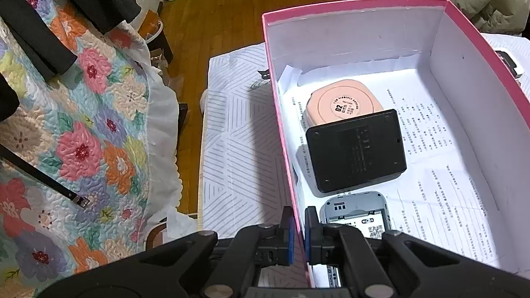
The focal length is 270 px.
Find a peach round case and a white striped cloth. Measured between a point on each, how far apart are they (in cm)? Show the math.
Peach round case: at (343, 105), depth ≈ 26.8 cm
White striped cloth: at (235, 150), depth ≈ 28.5 cm
Difference across the image ≈ 12.0 cm
Depth difference = 28.5 - 26.8 = 1.7 cm
Total distance = √(difference across the image² + depth difference²) = √(12.0² + 1.7²) = 12.1 cm
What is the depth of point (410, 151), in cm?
26.6
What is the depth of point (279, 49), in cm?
27.0
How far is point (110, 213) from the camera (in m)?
0.688
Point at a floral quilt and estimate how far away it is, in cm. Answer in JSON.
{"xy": [73, 127], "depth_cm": 52.0}
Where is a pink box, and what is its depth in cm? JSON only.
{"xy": [352, 5], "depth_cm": 23.3}
